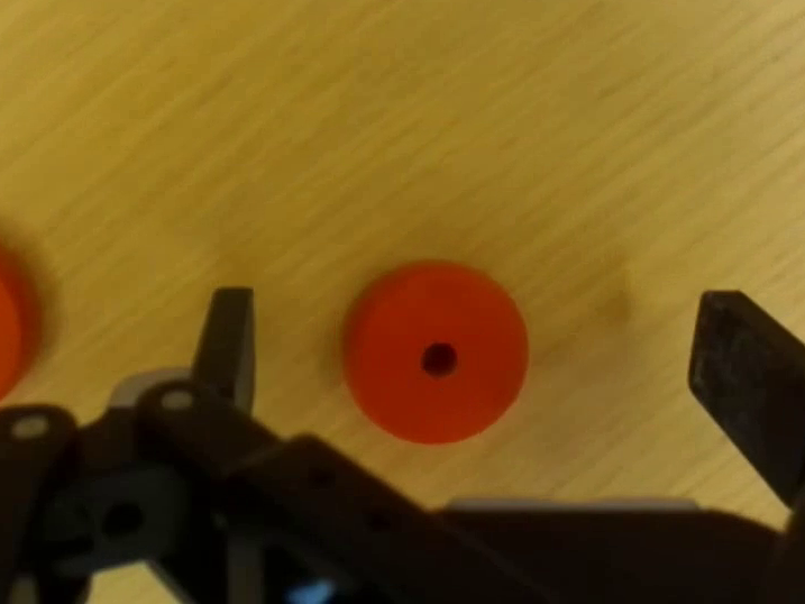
How far into the scene is the orange disc at (435, 349), counting from the camera in centimeters? 16.6 centimetres.
To grasp the orange disc at (435, 349), what opening width is needed in centimeters? 3.6 centimetres.
